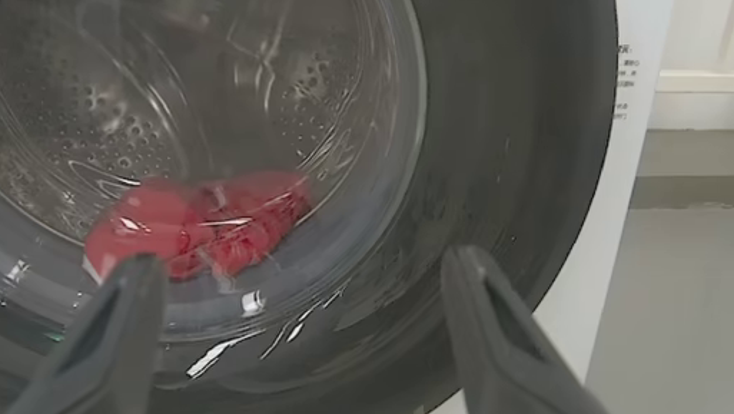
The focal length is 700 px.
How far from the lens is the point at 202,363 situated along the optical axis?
42.0cm

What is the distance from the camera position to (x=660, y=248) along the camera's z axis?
1.147 m

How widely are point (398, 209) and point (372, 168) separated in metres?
0.033

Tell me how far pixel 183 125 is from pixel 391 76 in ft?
0.466

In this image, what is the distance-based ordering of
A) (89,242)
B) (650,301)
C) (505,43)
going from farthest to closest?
(650,301) → (89,242) → (505,43)

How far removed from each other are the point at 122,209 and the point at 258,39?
15.2 cm

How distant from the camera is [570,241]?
0.391 metres

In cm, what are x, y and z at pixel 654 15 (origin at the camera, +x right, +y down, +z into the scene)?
(16.0, -10.7, 38.7)

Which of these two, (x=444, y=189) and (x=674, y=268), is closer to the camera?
(x=444, y=189)

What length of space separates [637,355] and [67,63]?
774 millimetres

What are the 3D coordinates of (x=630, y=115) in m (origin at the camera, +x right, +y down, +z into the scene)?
(0.155, -0.054, 0.414)

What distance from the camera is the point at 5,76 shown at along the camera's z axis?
0.396 m

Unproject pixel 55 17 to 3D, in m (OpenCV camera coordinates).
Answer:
(-0.180, -0.109, 0.383)

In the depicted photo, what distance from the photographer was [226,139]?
1.481 ft

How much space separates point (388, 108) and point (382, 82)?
15 mm

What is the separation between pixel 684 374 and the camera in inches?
34.92

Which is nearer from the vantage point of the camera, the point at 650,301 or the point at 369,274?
the point at 369,274

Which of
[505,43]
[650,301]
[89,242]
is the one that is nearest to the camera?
[505,43]

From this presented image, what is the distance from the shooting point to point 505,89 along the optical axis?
1.157 feet

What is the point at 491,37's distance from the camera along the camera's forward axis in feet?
1.117

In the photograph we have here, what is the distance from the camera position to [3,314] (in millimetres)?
396

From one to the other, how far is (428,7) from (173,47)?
0.537ft
